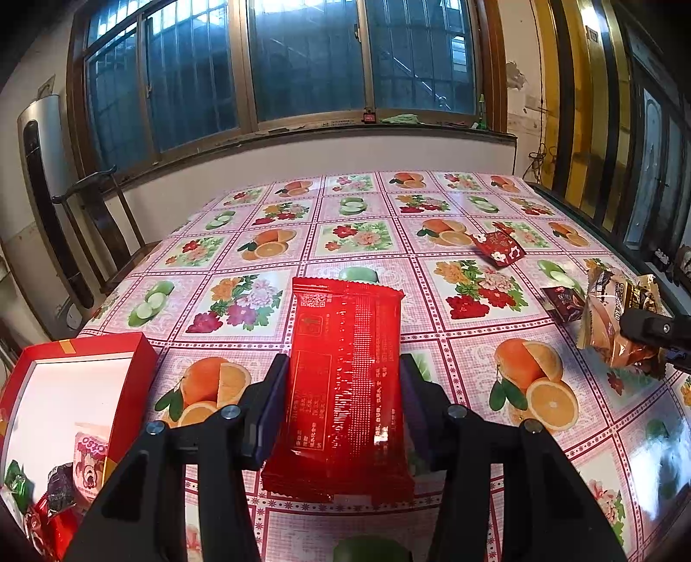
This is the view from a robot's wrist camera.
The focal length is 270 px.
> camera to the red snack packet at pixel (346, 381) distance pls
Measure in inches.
4.4 inches
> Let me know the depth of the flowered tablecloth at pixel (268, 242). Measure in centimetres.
35.4 centimetres
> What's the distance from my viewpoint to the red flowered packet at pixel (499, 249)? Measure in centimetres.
27.1 centimetres
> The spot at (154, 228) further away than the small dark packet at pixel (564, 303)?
Yes
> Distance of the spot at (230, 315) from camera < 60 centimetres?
Yes
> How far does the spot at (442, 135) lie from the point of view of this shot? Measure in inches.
42.0 inches
